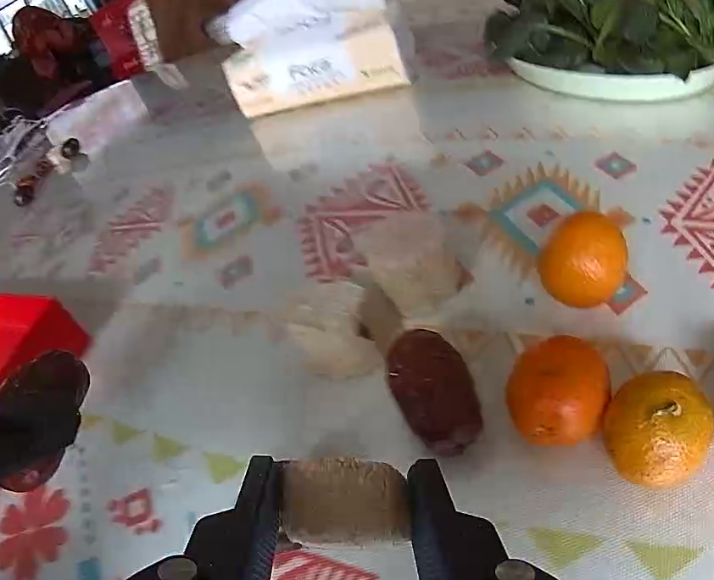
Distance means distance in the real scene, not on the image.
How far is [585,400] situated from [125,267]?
0.285 metres

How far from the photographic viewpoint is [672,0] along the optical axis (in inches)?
9.87

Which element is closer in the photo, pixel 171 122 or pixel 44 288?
pixel 44 288

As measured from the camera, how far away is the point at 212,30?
2.893 ft

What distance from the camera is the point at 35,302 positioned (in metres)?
0.260

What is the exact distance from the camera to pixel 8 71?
2.788 meters

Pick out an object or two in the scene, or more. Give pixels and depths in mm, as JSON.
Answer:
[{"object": "beige round cake", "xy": [344, 503], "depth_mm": 106}]

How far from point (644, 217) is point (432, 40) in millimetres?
314

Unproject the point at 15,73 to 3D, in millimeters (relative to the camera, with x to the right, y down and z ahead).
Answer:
(-2326, -1570, 2825)

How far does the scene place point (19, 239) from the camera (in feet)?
1.448

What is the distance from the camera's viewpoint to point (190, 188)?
36.4cm

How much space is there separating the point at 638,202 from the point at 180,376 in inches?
8.97

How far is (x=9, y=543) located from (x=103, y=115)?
0.645 m

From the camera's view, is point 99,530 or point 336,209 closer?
point 99,530

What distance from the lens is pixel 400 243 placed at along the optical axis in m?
0.195

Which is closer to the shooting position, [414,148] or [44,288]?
[414,148]

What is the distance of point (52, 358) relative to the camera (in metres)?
0.155

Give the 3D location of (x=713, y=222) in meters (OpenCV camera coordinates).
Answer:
(0.161, -0.034, 0.194)
